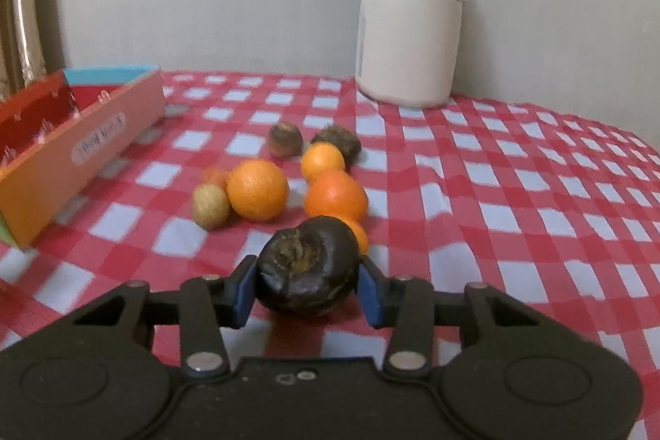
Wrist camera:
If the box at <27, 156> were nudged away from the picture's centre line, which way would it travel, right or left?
left
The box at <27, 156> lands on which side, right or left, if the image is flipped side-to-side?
right
